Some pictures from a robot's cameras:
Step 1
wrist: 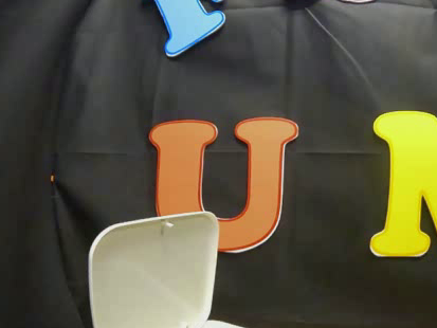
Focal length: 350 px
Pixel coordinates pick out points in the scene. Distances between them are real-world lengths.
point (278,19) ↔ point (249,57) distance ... 0.118 m
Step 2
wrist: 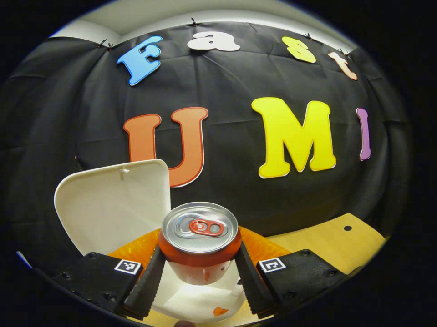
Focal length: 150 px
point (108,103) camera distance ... 0.414 m
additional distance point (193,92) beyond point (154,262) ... 0.367 m
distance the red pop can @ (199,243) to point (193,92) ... 0.490 m
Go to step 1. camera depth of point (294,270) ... 0.586 m
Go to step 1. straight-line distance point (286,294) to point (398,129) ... 0.409 m
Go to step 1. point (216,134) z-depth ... 0.669 m
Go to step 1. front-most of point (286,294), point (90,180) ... point (286,294)
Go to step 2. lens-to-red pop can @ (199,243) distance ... 0.084 m
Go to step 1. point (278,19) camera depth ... 0.656 m
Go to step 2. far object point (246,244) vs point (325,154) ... point (325,154)
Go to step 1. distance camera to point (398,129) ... 0.533 m
